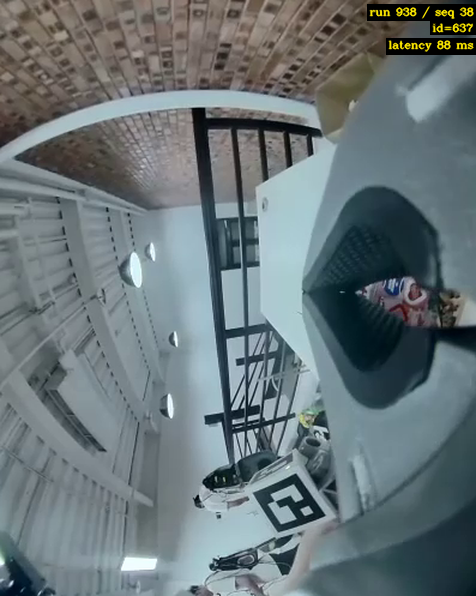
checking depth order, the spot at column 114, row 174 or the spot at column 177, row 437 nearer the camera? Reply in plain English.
Of the two, the spot at column 114, row 174 and the spot at column 177, row 437, the one nearest the camera is the spot at column 114, row 174.
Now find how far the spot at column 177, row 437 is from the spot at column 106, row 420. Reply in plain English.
A string stretched from the spot at column 106, row 420 to the spot at column 177, row 437 would measure 2.75 m.
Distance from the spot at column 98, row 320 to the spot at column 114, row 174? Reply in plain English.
The distance of the spot at column 114, row 174 from the spot at column 98, row 320 is about 2.31 m.
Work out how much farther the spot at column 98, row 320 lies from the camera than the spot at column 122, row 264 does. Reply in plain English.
The additional distance from the camera to the spot at column 98, row 320, beyond the spot at column 122, row 264, is 0.42 m.
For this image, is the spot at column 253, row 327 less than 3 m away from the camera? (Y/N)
Y.
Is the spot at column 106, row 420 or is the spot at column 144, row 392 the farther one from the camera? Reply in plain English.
Of the spot at column 106, row 420 and the spot at column 144, row 392, the more remote from the camera is the spot at column 144, row 392.
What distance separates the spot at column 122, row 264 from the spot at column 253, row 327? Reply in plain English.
Straight-line distance, the spot at column 122, row 264 to the spot at column 253, row 327: 1.93 m.
